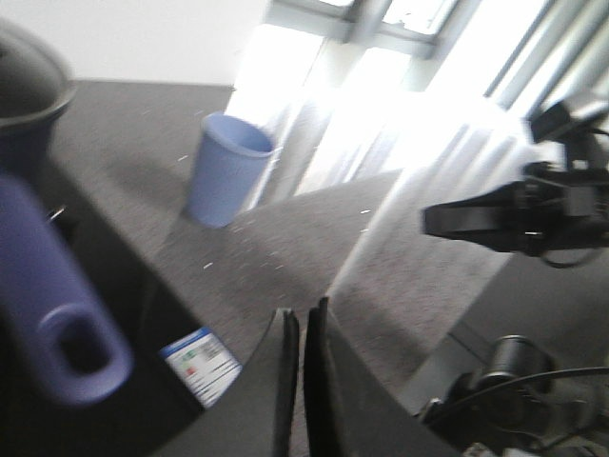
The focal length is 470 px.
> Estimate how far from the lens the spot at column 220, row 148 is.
The camera is separated from the spot at column 220, row 148 by 470 mm.
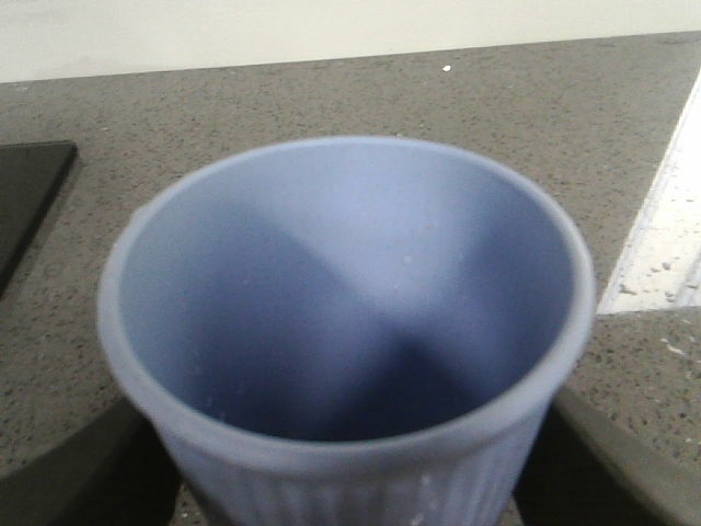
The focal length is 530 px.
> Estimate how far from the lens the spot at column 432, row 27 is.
The camera is separated from the spot at column 432, row 27 by 431 mm.
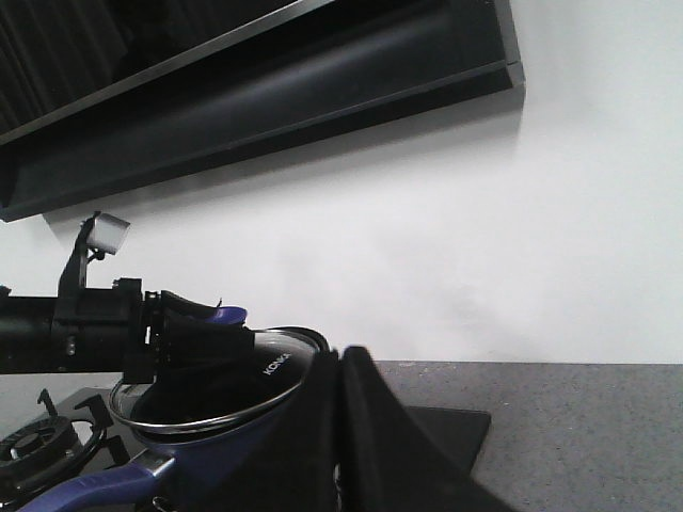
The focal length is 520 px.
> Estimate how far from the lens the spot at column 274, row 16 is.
The camera is separated from the spot at column 274, row 16 by 531 mm.
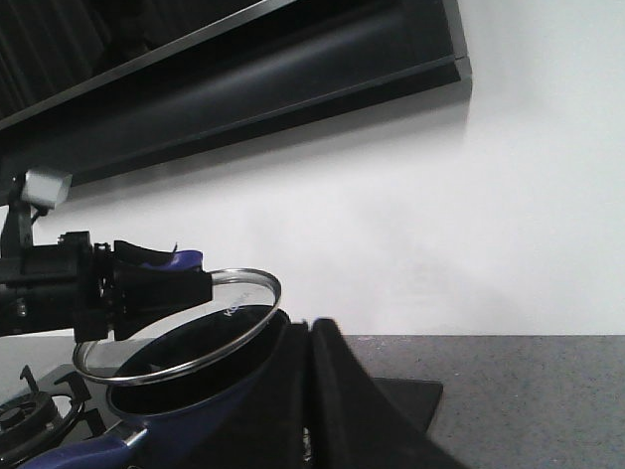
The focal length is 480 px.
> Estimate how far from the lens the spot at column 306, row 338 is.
The camera is separated from the spot at column 306, row 338 by 99 mm.
